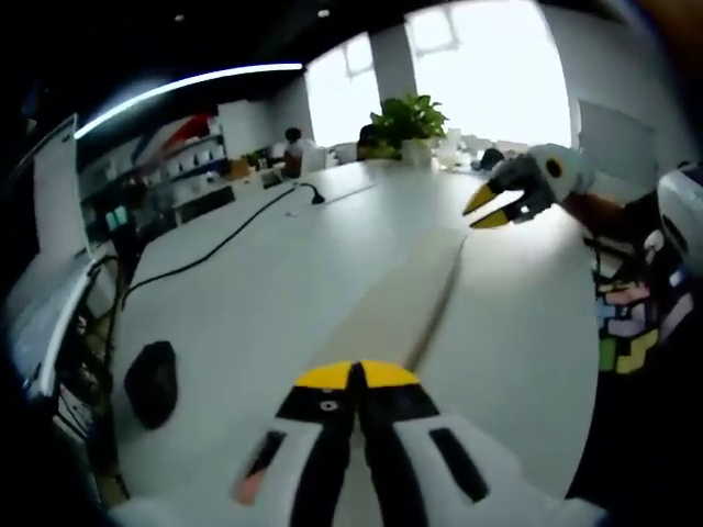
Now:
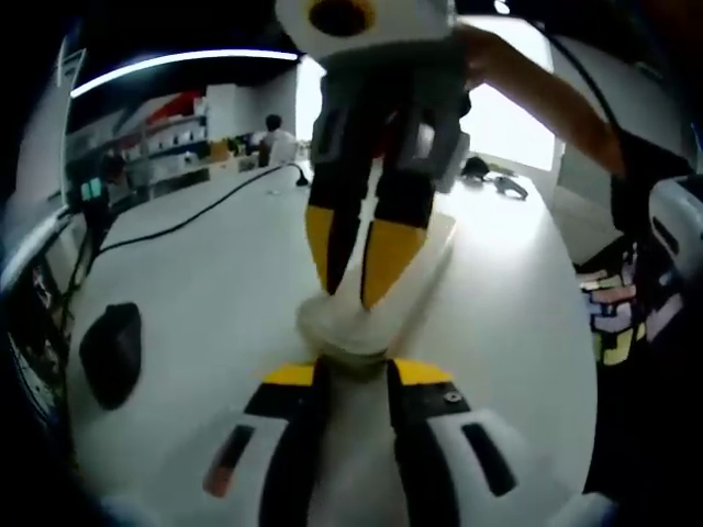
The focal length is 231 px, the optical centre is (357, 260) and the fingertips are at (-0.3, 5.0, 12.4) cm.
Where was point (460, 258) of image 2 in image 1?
[474, 262]
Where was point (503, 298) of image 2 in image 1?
[514, 302]
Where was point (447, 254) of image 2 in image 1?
[460, 258]
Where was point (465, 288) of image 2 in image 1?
[478, 293]
